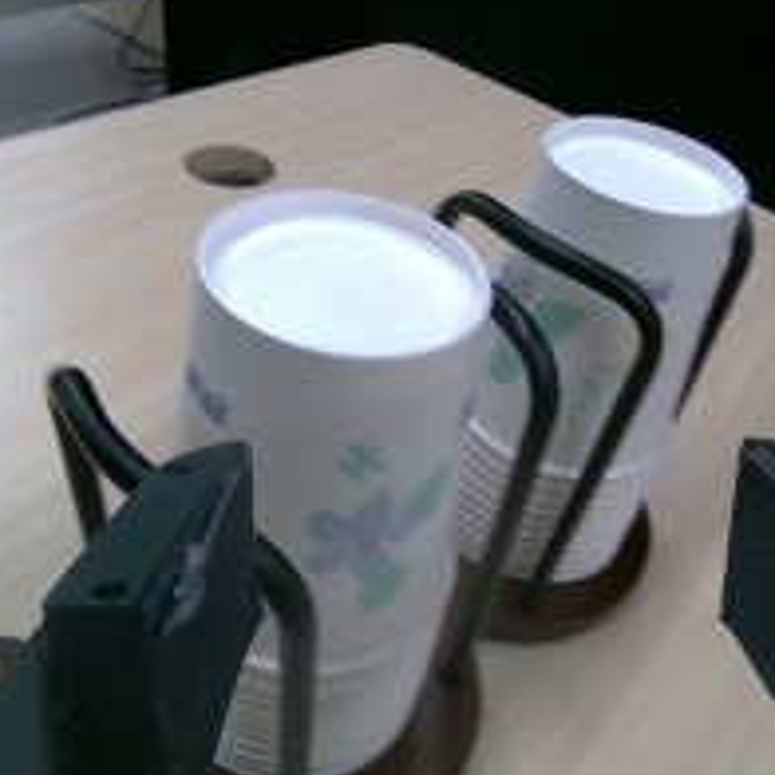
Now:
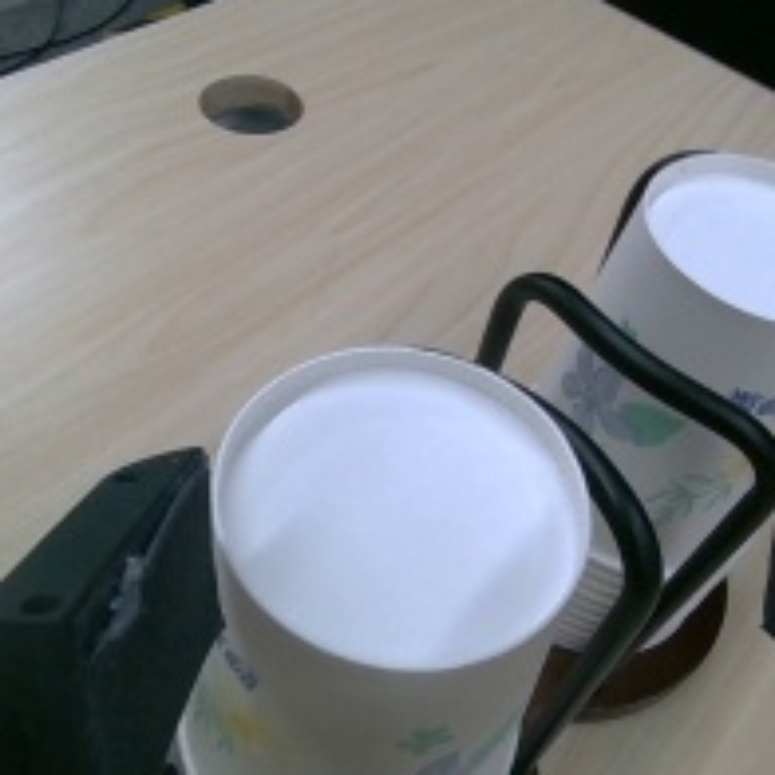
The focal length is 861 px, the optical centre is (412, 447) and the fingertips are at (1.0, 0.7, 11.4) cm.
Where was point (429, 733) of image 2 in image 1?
[363, 450]
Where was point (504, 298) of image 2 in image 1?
[442, 214]
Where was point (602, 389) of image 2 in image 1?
[522, 290]
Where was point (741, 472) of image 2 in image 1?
[631, 346]
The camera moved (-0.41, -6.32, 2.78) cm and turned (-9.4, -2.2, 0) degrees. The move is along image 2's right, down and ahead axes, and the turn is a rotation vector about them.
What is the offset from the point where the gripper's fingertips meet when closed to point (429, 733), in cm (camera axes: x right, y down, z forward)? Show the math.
In image 1: (363, 450)
Lens distortion: small
Corrected for the turn = (363, 450) rotated by (9.4, 2.2, 0) degrees = (396, 308)
Parallax in y = 308 - 733 = -425 px
Pixels from centre = 308 - 447 = -139 px
Depth = (focal length · move down - pixels from centre · move ahead) / parallax = (861 · (-6.32) - (-139) · 2.78) / (-425) = (-5441.52 - (-386.42)) / (-425) = -5055.1 / (-425) = 11.9 cm
Right of the camera = (x - centre x) · depth / focal length = (429 - 412) · 11.9 / 861 = 0.2 cm
Down from the camera = (y - centre y) · depth / focal length = (733 - 447) · 11.9 / 861 = 4.0 cm
Offset = (right, down, depth) - fingertips = (0.2, 4.0, 11.9) - (1.0, 0.7, 11.4) = (-0.8, 3.3, 0.5) cm
Between the fingers? no
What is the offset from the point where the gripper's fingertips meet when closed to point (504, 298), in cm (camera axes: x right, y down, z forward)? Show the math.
In image 1: (442, 214)
Lens distortion: small
Corrected for the turn = (442, 214) rotated by (9.4, 2.2, 0) degrees = (478, 53)
Parallax in y = 53 - 298 = -245 px
Pixels from centre = 53 - 447 = -394 px
Depth = (focal length · move down - pixels from centre · move ahead) / parallax = (861 · (-6.32) - (-394) · 2.78) / (-245) = (-5441.52 - (-1095.32)) / (-245) = -4346.2 / (-245) = 17.7 cm
Right of the camera = (x - centre x) · depth / focal length = (504 - 412) · 17.7 / 861 = 1.9 cm
Down from the camera = (y - centre y) · depth / focal length = (298 - 447) · 17.7 / 861 = -3.1 cm
Offset = (right, down, depth) - fingertips = (1.9, -3.1, 17.7) - (1.0, 0.7, 11.4) = (0.9, -3.8, 6.3) cm
Between the fingers? no
